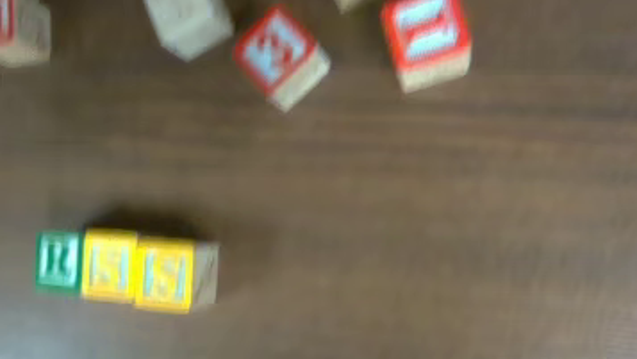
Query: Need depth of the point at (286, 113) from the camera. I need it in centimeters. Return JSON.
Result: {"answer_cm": 29.4}
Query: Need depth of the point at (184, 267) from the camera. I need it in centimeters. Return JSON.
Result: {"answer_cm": 26.6}
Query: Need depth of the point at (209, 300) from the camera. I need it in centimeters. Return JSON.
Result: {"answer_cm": 28.7}
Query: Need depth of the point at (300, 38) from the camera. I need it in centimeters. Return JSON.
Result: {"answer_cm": 26.3}
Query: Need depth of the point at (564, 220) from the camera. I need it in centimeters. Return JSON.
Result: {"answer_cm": 26.1}
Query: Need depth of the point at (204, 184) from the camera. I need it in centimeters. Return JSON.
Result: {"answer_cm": 30.0}
